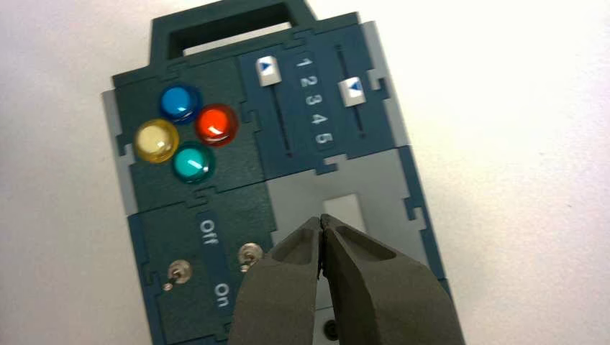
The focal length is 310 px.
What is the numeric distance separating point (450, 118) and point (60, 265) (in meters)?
0.428

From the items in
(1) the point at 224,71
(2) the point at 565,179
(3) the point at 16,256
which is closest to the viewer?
(1) the point at 224,71

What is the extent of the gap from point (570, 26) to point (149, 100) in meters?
0.405

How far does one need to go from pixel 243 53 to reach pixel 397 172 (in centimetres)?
14.5

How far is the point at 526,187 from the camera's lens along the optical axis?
11.72 inches

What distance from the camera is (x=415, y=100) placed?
1.011 ft

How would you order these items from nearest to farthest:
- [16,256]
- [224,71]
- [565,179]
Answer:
[224,71]
[565,179]
[16,256]

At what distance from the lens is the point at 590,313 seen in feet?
0.945

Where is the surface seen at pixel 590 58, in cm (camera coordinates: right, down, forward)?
(28.9, -11.5, 30.3)

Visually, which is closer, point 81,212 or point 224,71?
point 224,71

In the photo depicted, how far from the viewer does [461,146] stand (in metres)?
0.303

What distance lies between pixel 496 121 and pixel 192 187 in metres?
0.293

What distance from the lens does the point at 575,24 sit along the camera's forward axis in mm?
306

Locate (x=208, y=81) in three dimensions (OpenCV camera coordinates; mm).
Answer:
(-69, -70, 230)

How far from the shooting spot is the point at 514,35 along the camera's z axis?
308 millimetres

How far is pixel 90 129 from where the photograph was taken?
0.323 m

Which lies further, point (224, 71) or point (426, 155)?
point (426, 155)

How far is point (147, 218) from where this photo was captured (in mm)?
225

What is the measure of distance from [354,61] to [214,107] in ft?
0.358

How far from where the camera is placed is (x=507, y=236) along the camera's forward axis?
0.970 ft

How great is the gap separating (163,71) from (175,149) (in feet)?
0.201

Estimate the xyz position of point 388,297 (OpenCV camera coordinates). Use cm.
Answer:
(2.1, 2.9, 7.2)

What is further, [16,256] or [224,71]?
[16,256]
